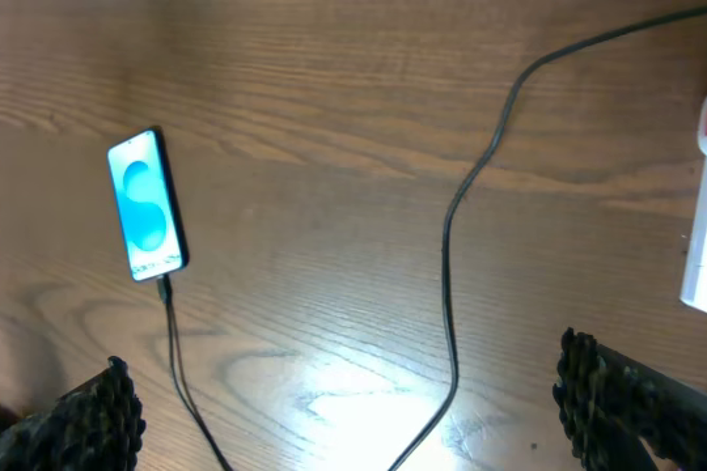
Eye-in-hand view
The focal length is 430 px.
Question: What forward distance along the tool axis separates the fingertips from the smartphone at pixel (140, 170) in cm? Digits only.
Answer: 37.9

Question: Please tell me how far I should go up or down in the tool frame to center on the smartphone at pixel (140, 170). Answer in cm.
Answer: down: 5.9

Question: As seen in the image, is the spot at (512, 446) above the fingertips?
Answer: no

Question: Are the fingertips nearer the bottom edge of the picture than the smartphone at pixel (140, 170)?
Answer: yes

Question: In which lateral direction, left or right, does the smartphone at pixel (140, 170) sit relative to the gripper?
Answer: left

